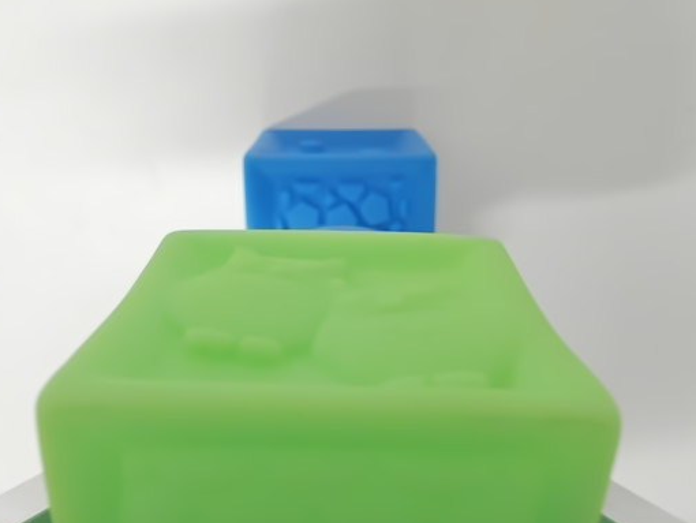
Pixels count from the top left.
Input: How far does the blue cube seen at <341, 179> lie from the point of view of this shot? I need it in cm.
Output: It's 19.5cm away.
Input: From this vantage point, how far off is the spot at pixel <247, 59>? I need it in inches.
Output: Estimated at 9.1in.
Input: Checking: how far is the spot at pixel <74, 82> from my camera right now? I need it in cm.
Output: It's about 23.4cm away.
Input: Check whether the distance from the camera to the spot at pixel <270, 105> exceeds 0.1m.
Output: yes
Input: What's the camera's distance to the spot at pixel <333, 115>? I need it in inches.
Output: Its depth is about 9.3in.
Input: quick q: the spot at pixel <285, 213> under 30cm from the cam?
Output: yes
